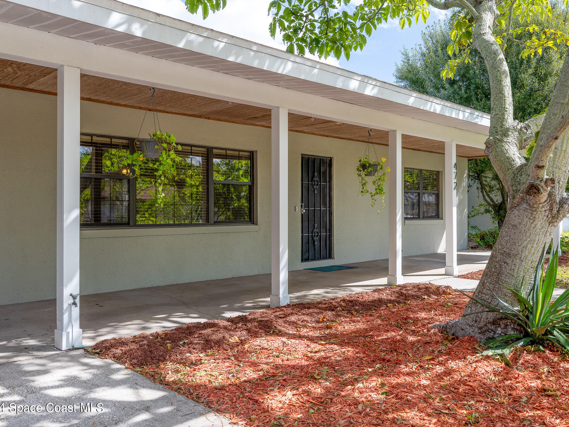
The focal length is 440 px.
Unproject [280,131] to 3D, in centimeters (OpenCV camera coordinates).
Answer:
(-5, -98, 525)

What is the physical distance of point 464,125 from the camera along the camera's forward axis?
25.1ft

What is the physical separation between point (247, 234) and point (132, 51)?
4239mm

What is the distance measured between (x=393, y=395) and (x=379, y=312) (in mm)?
2309

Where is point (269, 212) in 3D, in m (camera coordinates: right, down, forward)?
(-0.28, -0.01, 8.10)

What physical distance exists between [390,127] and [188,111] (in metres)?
3.05

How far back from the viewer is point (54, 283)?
5789mm

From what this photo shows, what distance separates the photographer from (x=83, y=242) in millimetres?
5950

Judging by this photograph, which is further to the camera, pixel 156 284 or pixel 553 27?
pixel 553 27

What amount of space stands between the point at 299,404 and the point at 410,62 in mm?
17142

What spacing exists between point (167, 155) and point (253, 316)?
212 centimetres

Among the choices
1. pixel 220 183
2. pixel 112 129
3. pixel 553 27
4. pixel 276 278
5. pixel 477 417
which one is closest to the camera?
pixel 477 417

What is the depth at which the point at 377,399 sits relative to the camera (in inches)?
106

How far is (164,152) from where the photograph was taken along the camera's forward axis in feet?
16.9

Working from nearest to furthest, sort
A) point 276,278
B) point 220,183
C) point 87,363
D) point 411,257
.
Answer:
point 87,363 < point 276,278 < point 220,183 < point 411,257

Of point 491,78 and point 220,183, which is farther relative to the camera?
point 220,183

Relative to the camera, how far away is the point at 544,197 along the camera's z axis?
3.50 m

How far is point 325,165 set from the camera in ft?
30.0

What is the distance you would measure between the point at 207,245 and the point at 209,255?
0.57ft

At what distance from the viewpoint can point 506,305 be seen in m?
3.50

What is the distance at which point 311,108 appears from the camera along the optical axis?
221 inches

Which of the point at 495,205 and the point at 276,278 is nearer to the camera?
the point at 276,278

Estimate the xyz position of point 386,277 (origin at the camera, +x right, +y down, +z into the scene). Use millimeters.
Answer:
(1752, 1102, 7567)
